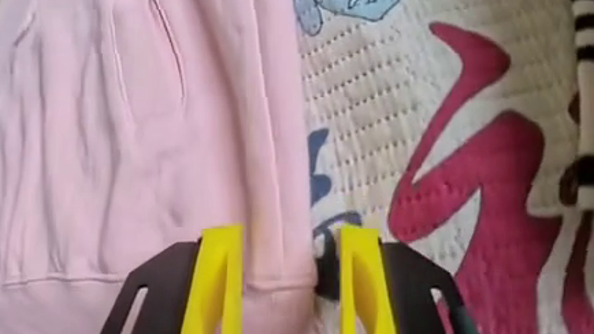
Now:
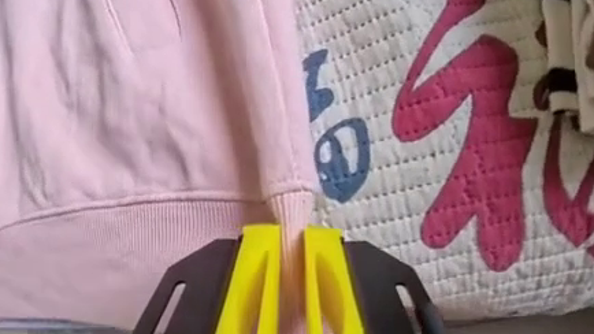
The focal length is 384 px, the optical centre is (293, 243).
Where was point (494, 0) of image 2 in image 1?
[520, 64]
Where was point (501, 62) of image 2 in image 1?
[521, 146]
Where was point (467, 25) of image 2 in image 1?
[484, 98]
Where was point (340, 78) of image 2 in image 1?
[339, 163]
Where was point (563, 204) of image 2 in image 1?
[586, 318]
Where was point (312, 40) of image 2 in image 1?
[314, 117]
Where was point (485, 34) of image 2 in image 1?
[505, 110]
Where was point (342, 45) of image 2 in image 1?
[344, 124]
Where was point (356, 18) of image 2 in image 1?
[358, 93]
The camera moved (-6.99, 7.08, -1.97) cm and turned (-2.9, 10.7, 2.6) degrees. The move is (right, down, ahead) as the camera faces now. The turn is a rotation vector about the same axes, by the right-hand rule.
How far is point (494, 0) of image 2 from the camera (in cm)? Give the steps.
Same point in image 1: (520, 64)
Lens distortion: too large to triangulate
Depth ≈ 30.1 cm
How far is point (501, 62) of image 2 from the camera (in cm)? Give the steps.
Same point in image 1: (521, 146)
Lens distortion: too large to triangulate
Depth ≈ 29.8 cm
